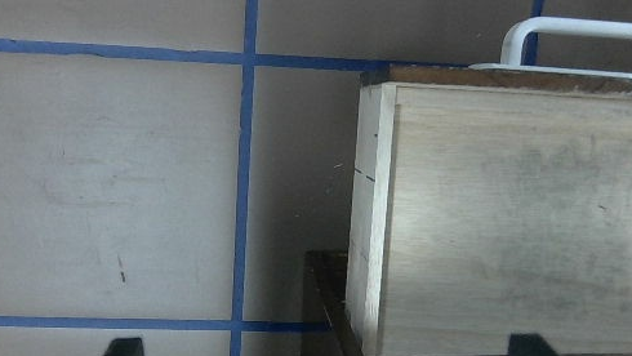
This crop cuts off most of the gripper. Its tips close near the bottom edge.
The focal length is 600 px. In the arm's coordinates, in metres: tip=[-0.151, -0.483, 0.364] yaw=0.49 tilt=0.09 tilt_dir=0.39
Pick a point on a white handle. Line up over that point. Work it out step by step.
White handle: pixel (537, 25)
Where the gripper would land: (268, 149)
Gap right in the image: about 0.155 m
Gap up in the image: about 0.091 m
Image right, in the arm's axes = (cos(yaw), sin(yaw)) = (cos(0.49), sin(0.49)) = (0.882, 0.471)
Image up, in the arm's axes = (-sin(yaw), cos(yaw)) = (-0.471, 0.882)
Move = gap right * image right + gap up * image up = 0.155 * (0.882, 0.471) + 0.091 * (-0.471, 0.882) = (0.094, 0.153) m
Target = tip + move = (-0.151, -0.483) + (0.094, 0.153) = (-0.057, -0.330) m
Distance to move = sqrt(0.094^2 + 0.153^2) = 0.180 m
Lined up before moving (within 0.02 m)? 0.180 >= 0.02, so no
